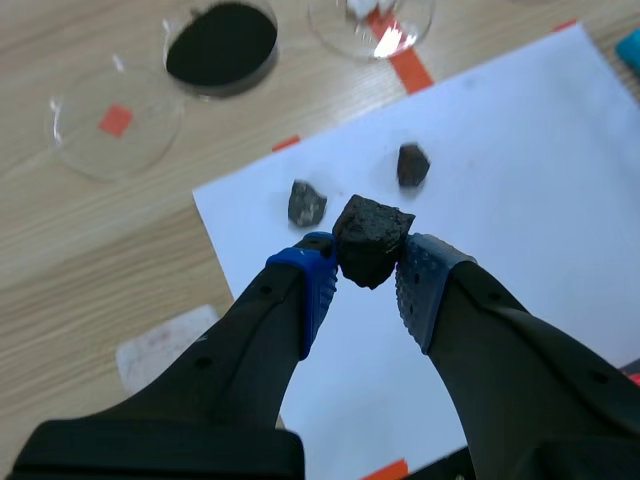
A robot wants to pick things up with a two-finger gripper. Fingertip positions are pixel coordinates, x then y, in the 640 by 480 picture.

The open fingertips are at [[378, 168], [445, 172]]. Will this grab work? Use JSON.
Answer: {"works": true}

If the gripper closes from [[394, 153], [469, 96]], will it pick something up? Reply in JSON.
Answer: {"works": false, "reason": "finger_hits_object"}

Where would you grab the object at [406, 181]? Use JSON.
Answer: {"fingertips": [[379, 156], [442, 180]]}

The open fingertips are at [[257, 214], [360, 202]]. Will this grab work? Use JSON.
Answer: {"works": true}

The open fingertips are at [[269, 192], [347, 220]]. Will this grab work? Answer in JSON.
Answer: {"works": true}

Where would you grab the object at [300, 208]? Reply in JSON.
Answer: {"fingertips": [[272, 217], [344, 200]]}

